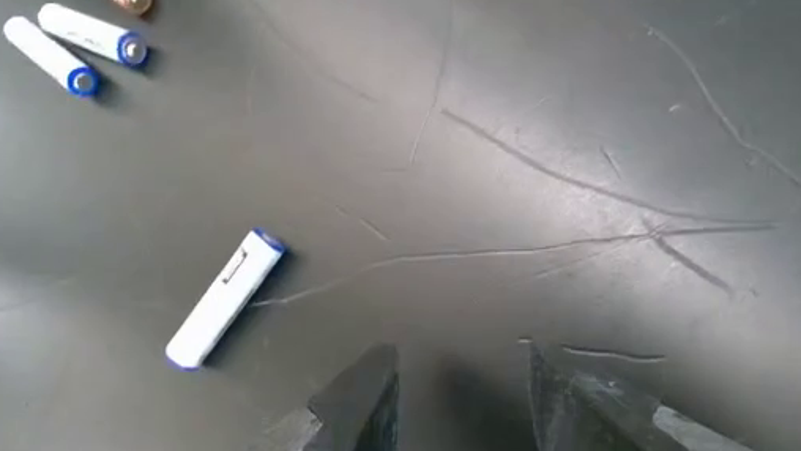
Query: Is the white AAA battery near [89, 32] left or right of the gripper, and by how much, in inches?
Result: That's 4.6 inches to the left.
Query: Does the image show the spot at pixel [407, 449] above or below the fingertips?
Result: The spot at pixel [407, 449] appears below the fingertips in the image.
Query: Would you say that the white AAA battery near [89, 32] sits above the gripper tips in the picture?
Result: Yes.
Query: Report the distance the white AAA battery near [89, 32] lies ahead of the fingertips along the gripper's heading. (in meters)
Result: The white AAA battery near [89, 32] is 0.089 meters ahead.
